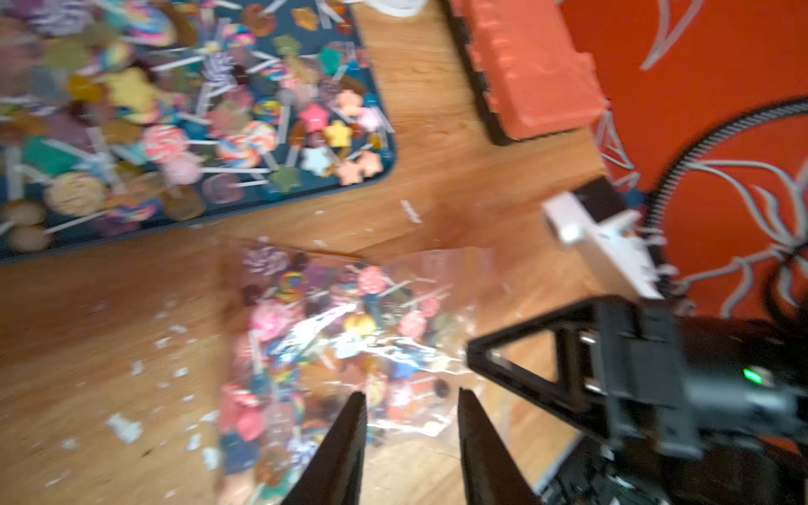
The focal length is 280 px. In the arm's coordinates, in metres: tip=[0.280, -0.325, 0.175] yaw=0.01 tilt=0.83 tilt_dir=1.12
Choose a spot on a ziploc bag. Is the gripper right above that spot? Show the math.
Ziploc bag: at (341, 325)
Where the gripper would land: (330, 360)
Error right in the image ≈ 0.005 m
Error up in the image ≈ 0.024 m
Image right, in the arm's axes = (cos(yaw), sin(yaw)) = (cos(0.01), sin(0.01)) = (1.000, 0.010)
Image up, in the arm's axes = (-sin(yaw), cos(yaw)) = (-0.010, 1.000)
Move = error right × image right + error up × image up = 0.005 × (1.000, 0.010) + 0.024 × (-0.010, 1.000) = (0.005, 0.024) m
Target = tip + move = (0.280, -0.325) + (0.005, 0.024) = (0.285, -0.301) m
Distance to move = √(0.005² + 0.024²) = 0.025 m
Lined up (within 0.02 m)? 0.025 ≥ 0.02, so no
